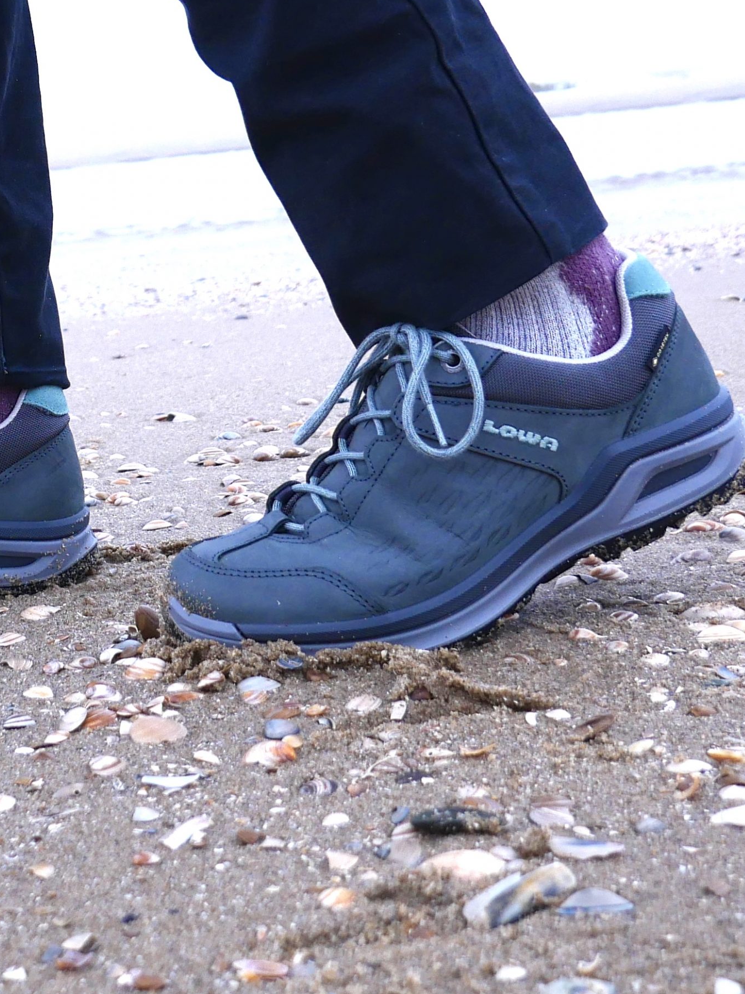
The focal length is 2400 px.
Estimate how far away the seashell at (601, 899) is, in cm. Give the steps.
Edge pixels: (559, 905), (634, 904)
True span: about 2.6 cm
Span in pixels = sqrt((634 - 559)^2 + (905 - 904)^2) = 75 px
Distance from the camera = focal length * true span / span in pixels = 2400 * 2.6 / 75 = 83.2 cm
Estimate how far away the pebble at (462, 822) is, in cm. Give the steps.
Edge pixels: (409, 820), (502, 819)
True span: about 3.5 cm
Span in pixels = sqrt((502 - 409)^2 + (820 - 819)^2) = 93 px
Distance from the camera = focal length * true span / span in pixels = 2400 * 3.5 / 93 = 90.3 cm
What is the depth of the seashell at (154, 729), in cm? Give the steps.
Edge pixels: (129, 729), (187, 731)
True span: about 2.4 cm
Span in pixels = sqrt((187 - 129)^2 + (731 - 729)^2) = 58 px
Distance from the camera = focal length * true span / span in pixels = 2400 * 2.4 / 58 = 99.3 cm
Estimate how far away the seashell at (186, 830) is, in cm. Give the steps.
Edge pixels: (164, 845), (211, 819)
True span: about 2.0 cm
Span in pixels = sqrt((211 - 164)^2 + (845 - 819)^2) = 54 px
Distance from the camera = focal length * true span / span in pixels = 2400 * 2.0 / 54 = 88.9 cm
